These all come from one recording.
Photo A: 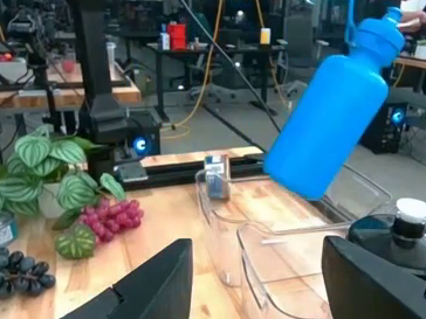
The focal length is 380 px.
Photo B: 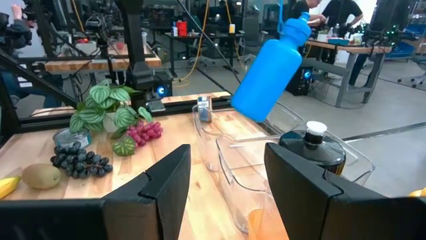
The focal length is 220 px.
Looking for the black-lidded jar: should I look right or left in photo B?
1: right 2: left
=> 1: right
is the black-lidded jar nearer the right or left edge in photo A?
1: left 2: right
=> 2: right
